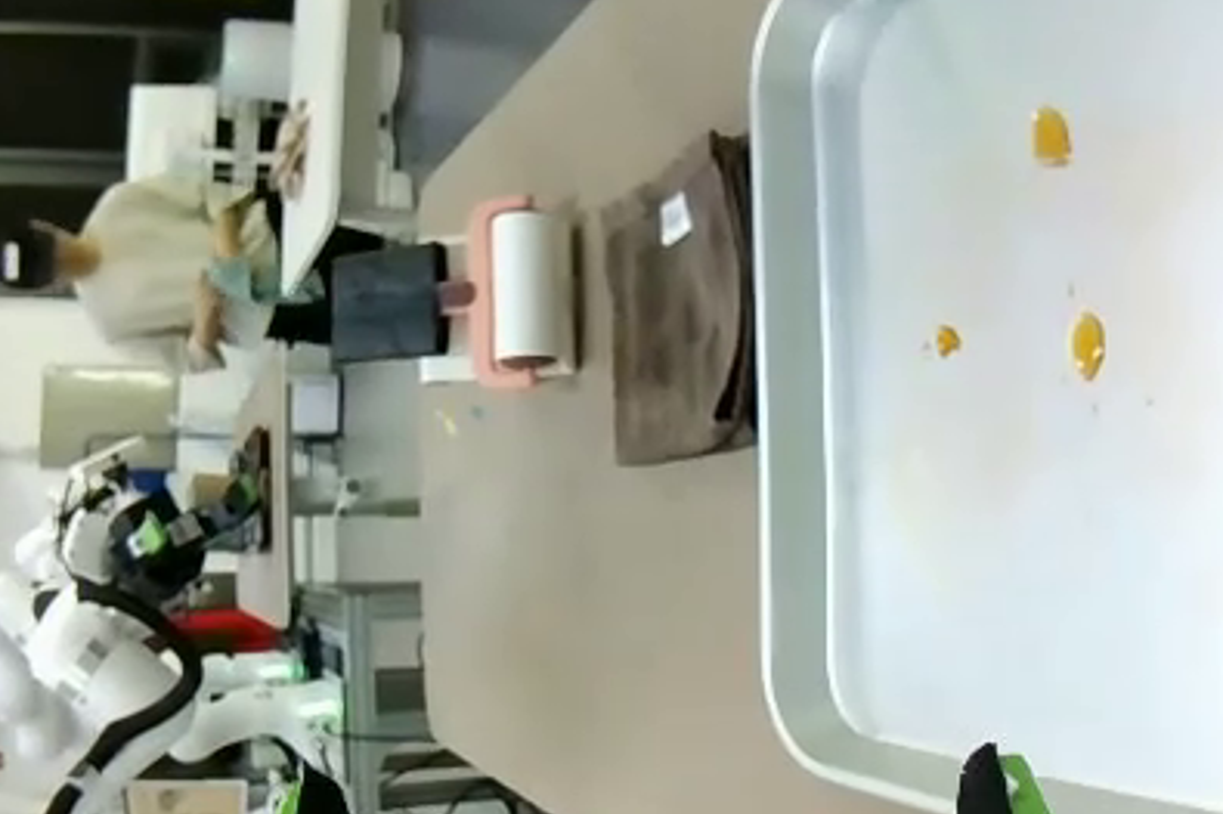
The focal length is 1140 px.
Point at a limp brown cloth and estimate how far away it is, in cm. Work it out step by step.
Pixel: (676, 236)
Endpoints: (674, 166), (683, 457)
Apparent size = sqrt((683 - 674)**2 + (457 - 166)**2) = 291 px
Actual size ~ 16.2 cm
Distance from the camera = focal length * actual size / apparent size = 1140 * 16.2 / 291 = 63.5 cm
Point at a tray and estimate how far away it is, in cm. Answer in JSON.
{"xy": [1122, 577], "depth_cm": 34.5}
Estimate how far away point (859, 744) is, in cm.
46.0
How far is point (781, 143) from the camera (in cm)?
50.8
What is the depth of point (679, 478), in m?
0.65
